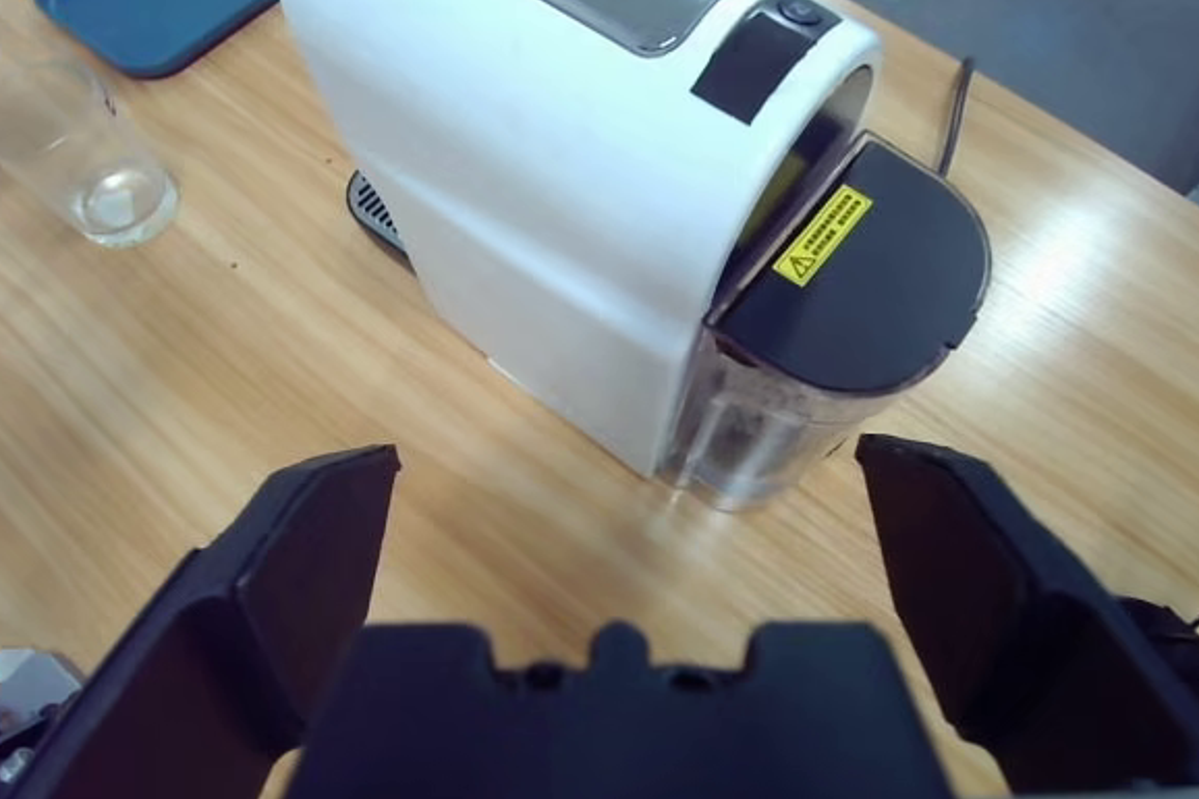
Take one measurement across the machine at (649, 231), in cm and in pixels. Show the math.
Real size ≈ 24.7 cm
Opposite edges: (401, 231), (984, 231)
Size in the image = 984 - 401 = 583 px
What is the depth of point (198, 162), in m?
0.413
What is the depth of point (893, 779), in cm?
4.6
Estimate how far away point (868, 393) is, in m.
0.195
